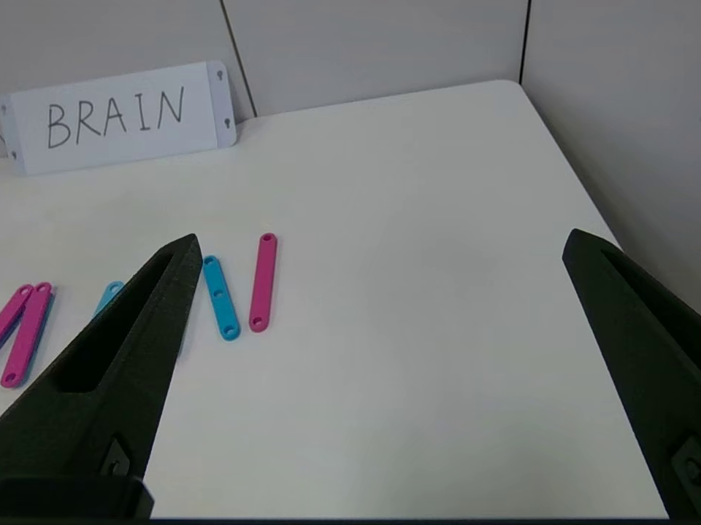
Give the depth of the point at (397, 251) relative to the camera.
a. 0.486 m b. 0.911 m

a.

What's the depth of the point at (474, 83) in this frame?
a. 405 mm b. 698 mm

b.

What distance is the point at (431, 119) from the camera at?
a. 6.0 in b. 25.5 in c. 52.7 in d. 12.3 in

b.

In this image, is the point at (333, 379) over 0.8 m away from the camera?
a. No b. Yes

a.

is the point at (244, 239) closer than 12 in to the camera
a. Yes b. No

b.

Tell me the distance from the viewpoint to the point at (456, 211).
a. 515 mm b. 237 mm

a.

